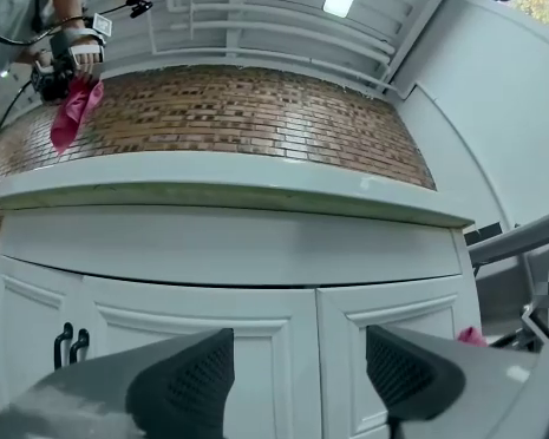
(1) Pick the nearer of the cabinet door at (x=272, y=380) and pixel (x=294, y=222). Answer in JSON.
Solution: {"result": "cabinet door at (x=272, y=380)"}
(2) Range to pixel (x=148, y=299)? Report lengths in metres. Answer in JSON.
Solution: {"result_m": 0.160}
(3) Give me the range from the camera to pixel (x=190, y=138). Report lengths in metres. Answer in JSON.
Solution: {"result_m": 0.893}
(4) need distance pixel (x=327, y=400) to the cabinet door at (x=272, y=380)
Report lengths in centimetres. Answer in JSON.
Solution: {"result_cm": 6.7}
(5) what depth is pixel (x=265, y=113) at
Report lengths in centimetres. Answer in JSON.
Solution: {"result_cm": 105.0}
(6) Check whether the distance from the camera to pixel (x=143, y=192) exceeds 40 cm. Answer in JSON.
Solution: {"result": false}
